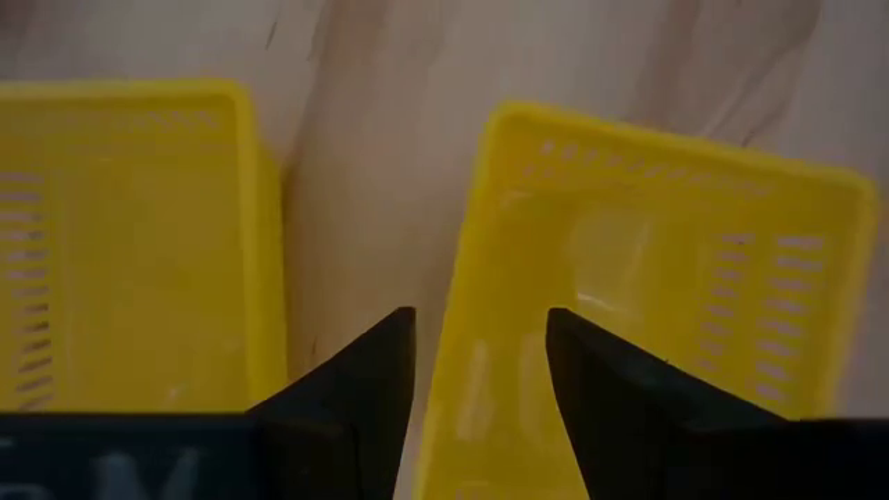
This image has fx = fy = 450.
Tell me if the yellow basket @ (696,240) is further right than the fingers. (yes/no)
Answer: Yes.
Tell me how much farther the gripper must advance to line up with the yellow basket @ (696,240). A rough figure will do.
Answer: 7 centimeters.
